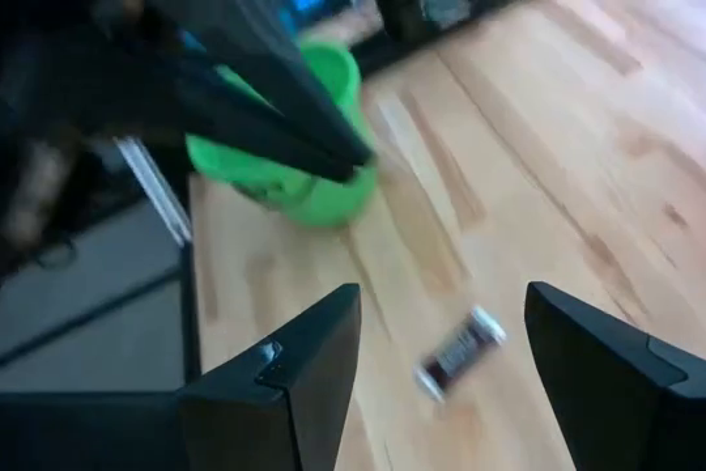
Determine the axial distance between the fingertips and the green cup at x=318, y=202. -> 0.287 m
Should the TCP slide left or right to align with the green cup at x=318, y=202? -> left
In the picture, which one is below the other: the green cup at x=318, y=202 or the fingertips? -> the fingertips
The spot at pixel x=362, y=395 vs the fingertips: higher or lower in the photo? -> lower
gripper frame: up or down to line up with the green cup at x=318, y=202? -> down
